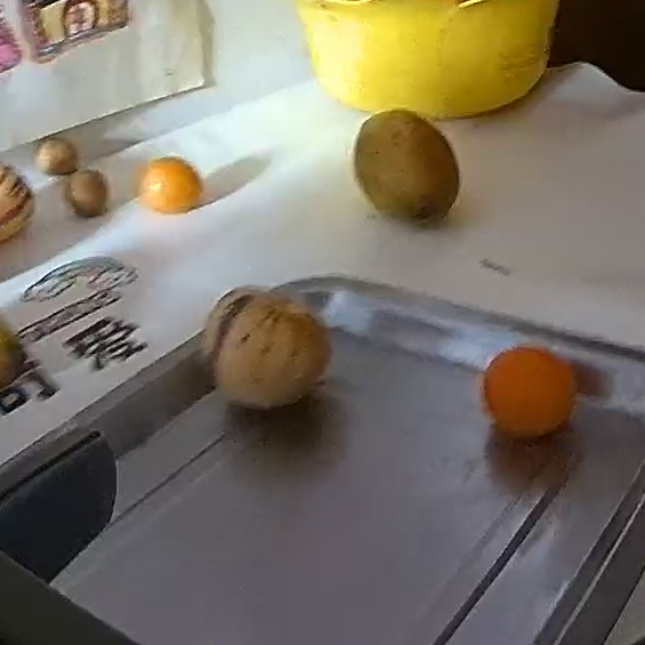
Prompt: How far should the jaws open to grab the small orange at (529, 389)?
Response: 1.3 in

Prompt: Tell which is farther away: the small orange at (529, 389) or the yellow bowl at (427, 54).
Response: The yellow bowl

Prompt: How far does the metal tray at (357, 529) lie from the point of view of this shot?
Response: 10.1 in

